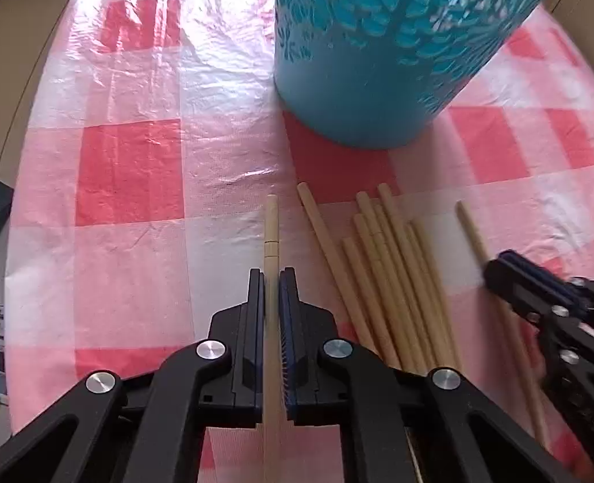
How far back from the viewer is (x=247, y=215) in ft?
0.54

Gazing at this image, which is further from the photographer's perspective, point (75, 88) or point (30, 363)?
point (75, 88)

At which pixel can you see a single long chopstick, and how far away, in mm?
[271, 230], 160 mm

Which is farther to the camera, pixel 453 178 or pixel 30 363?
pixel 453 178

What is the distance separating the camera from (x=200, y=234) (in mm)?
158

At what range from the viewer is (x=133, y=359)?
0.14m

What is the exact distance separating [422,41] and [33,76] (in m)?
0.95

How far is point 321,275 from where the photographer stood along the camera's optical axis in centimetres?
16.2

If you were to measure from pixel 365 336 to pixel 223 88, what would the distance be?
150 millimetres

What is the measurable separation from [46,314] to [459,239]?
210mm

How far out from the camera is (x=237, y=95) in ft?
0.60

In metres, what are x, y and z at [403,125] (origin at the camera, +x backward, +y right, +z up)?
(-0.165, 0.054, 0.056)

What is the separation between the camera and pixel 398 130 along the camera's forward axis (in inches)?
6.61

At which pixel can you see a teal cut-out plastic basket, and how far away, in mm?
[400, 6], 91 mm

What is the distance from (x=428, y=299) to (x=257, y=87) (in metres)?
0.15

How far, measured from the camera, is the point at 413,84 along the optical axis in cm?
12.8

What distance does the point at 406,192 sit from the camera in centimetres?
18.3

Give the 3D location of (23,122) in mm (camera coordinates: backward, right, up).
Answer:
(-603, -630, 252)

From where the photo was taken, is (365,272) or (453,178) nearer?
(365,272)
